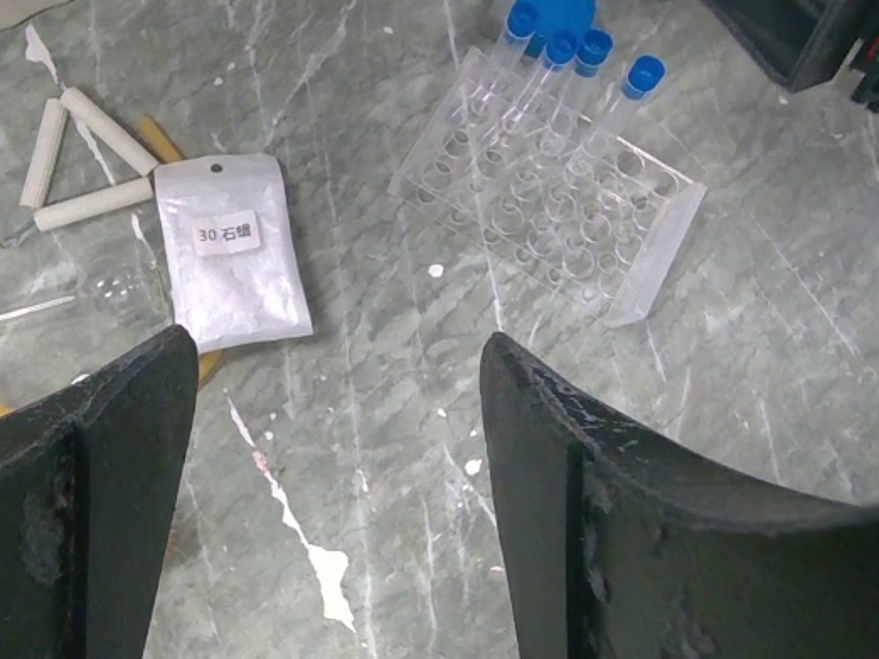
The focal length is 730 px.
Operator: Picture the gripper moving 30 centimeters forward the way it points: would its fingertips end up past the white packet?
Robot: yes
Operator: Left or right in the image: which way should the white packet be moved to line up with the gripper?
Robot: right
